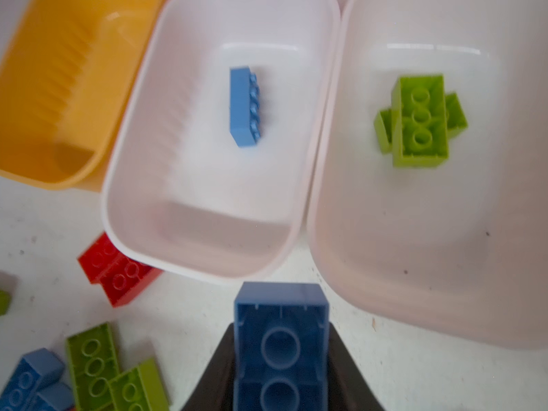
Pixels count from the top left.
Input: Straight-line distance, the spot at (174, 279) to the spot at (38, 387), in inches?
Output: Estimated: 6.0 in.
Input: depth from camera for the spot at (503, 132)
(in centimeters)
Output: Maybe 19.8 cm.
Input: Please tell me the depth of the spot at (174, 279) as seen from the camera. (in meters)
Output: Estimated at 0.233 m.
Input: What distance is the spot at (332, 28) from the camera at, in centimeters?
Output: Its depth is about 18.0 cm.
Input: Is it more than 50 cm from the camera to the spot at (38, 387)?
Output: no
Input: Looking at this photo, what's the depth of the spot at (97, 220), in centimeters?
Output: Approximately 26.2 cm.
